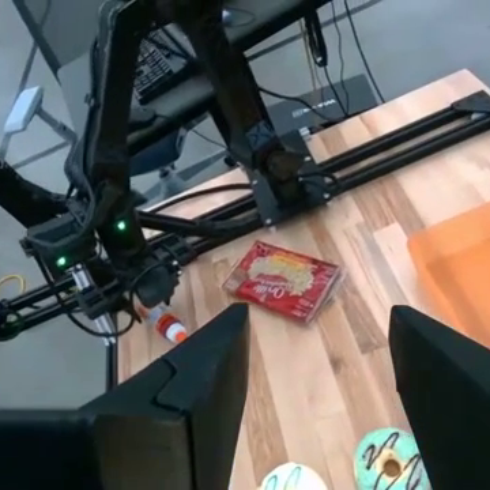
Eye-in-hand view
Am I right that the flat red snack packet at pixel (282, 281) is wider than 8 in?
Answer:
Nope
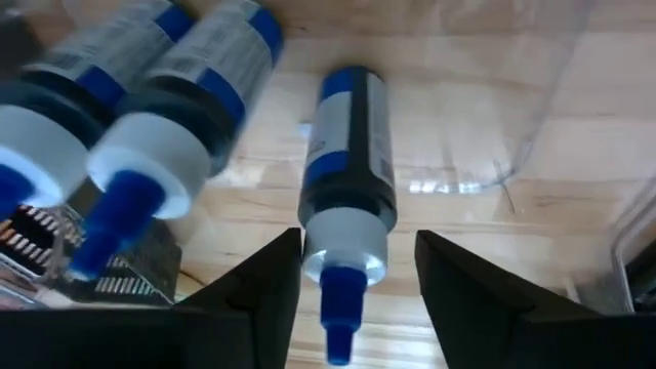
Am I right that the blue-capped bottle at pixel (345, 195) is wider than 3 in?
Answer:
Nope
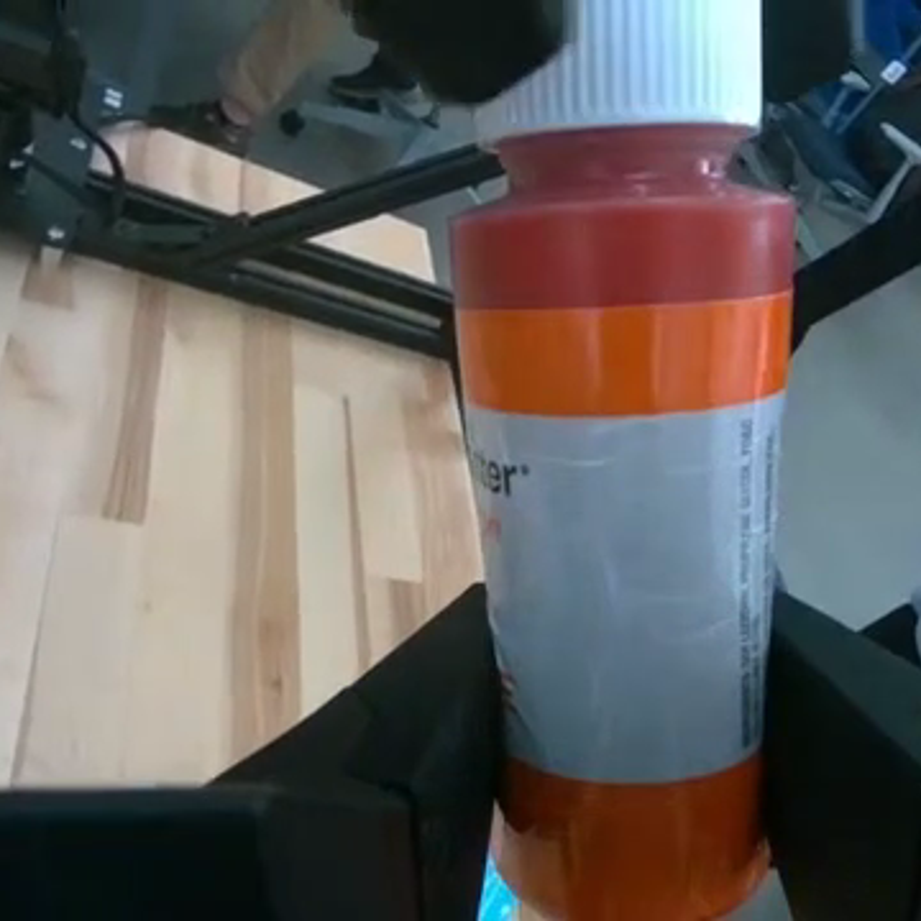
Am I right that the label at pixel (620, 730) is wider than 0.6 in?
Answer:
Yep
